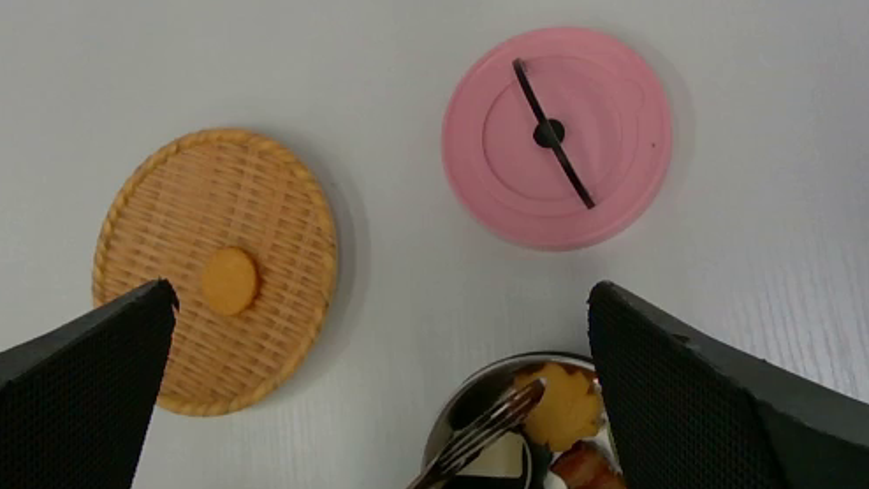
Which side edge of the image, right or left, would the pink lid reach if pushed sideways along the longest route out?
left
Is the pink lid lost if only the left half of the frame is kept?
yes
